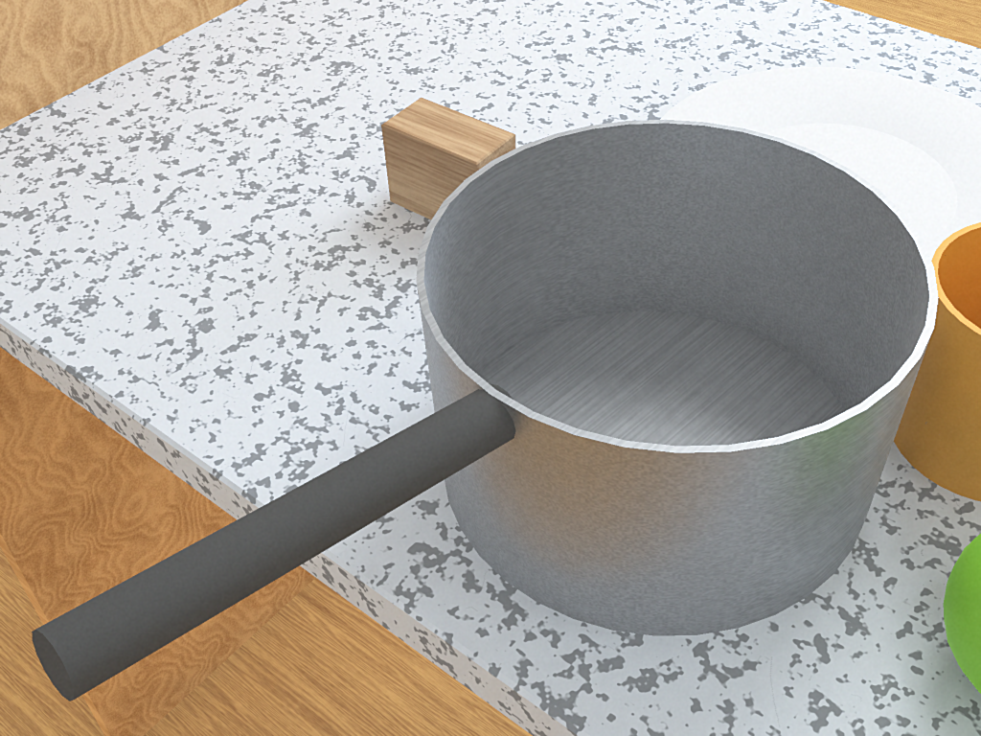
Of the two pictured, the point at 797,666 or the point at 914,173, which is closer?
the point at 797,666

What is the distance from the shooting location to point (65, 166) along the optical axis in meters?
0.718

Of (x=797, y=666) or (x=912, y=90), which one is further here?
(x=912, y=90)

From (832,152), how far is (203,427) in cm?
40.1

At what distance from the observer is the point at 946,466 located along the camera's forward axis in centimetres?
50.6

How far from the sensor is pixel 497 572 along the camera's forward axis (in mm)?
490

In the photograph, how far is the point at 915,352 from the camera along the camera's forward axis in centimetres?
41.3

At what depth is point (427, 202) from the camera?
657mm

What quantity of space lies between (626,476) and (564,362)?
181 millimetres

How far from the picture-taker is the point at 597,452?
393mm

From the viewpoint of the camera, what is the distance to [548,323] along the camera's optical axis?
0.588m

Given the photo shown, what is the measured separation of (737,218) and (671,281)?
0.053 metres

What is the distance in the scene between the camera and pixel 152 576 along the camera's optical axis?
1.067 feet

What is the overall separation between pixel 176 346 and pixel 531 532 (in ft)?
0.804

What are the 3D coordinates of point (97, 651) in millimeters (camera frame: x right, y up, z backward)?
(-105, -75, -308)

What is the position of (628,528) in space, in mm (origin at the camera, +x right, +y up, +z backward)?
(50, -58, -417)

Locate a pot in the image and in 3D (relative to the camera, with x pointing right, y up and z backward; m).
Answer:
[626, 342], at (0.068, 0.013, -0.582)
